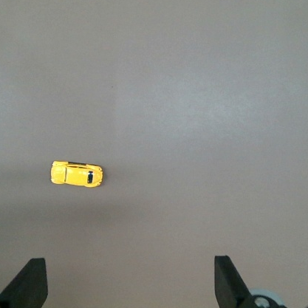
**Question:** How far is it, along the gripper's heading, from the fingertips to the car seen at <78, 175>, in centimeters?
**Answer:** approximately 41 cm

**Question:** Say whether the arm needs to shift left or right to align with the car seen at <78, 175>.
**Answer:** left

